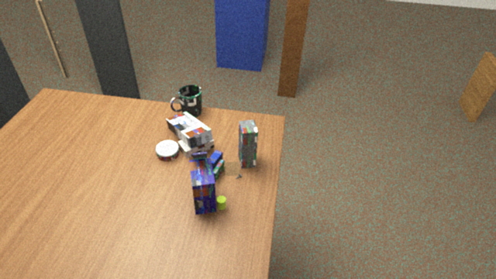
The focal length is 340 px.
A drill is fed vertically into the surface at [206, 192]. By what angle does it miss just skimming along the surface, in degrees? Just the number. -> 0
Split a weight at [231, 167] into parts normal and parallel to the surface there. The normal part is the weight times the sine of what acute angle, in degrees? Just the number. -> 34
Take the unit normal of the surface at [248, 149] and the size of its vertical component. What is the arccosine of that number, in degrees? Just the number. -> 90
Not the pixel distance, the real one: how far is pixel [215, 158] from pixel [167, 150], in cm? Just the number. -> 18
